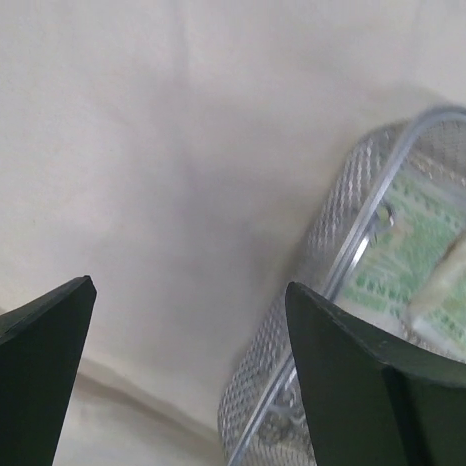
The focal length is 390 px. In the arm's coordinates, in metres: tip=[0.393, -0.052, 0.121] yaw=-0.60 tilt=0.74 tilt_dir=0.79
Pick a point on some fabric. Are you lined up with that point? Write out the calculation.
Fabric: at (150, 147)
Where the gripper would land if it went straight down: (169, 244)
Gap right in the picture ≈ -0.011 m
Gap up in the picture ≈ 0.060 m
Picture right, in the arm's axes = (cos(yaw), sin(yaw)) = (cos(-0.60), sin(-0.60)) = (0.825, -0.565)
Picture up, in the arm's axes = (-sin(yaw), cos(yaw)) = (0.565, 0.825)
Move = gap right × picture right + gap up × picture up = -0.011 × (0.825, -0.565) + 0.060 × (0.565, 0.825) = (0.025, 0.056) m
Goal = tip + move = (0.393, -0.052) + (0.025, 0.056) = (0.418, 0.004) m
Length of the move = √(0.025² + 0.056²) = 0.061 m
Lined up (within 0.02 m)? 0.061 ≥ 0.02, so no
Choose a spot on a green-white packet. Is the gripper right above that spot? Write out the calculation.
Green-white packet: at (399, 259)
Where the gripper would land if it went straight down: (169, 244)
Gap right in the picture ≈ 0.154 m
Gap up in the picture ≈ -0.010 m
Picture right, in the arm's axes = (cos(yaw), sin(yaw)) = (cos(-0.60), sin(-0.60)) = (0.825, -0.565)
Picture up, in the arm's axes = (-sin(yaw), cos(yaw)) = (0.565, 0.825)
Move = gap right × picture right + gap up × picture up = 0.154 × (0.825, -0.565) + (-0.010) × (0.565, 0.825) = (0.121, -0.095) m
Goal = tip + move = (0.393, -0.052) + (0.121, -0.095) = (0.514, -0.147) m
Length of the move = √(0.121² + (-0.095)²) = 0.154 m
Lined up (within 0.02 m)? 0.154 ≥ 0.02, so no
